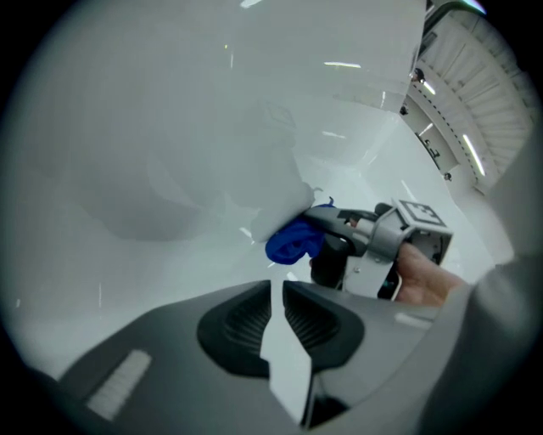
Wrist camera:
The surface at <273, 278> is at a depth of 0.26m.
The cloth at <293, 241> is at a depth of 0.18m.
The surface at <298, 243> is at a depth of 0.18m.
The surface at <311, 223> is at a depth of 0.19m.
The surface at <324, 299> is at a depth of 0.07m.
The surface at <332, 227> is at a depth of 0.16m.
